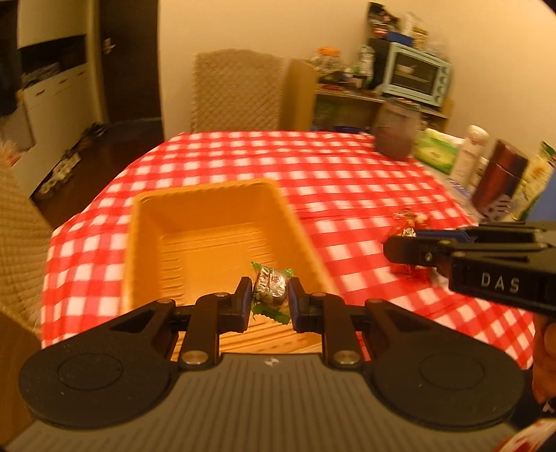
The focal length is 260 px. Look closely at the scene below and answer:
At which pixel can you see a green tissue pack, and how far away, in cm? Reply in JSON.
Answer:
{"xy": [438, 151], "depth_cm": 65.9}

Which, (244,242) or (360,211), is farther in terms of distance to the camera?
(360,211)

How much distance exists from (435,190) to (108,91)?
133.65 inches

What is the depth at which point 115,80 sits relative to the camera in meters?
2.370

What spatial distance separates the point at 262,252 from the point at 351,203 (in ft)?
0.714

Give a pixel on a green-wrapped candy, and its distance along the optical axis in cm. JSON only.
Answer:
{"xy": [271, 289], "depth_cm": 14.0}

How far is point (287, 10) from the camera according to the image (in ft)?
3.517

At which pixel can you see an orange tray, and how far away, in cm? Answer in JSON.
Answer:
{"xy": [139, 243], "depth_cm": 29.4}

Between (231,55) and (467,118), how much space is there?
1.313 meters

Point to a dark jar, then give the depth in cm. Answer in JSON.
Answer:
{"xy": [396, 134], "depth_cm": 62.4}

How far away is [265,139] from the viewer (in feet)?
2.212

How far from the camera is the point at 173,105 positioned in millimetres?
1330

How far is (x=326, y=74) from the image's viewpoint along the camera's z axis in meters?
1.158

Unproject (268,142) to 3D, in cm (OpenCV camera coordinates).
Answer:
(-0.6, -20.1, 66.0)

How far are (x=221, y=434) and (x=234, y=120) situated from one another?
4.299 feet

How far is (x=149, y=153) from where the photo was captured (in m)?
0.581

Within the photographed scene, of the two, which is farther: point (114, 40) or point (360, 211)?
point (114, 40)

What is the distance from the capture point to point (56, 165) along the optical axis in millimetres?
1748

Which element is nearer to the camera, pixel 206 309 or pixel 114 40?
pixel 206 309

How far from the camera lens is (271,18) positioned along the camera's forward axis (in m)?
1.096

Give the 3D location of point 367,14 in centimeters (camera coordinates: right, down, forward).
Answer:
(58.0, -122.9, 110.9)
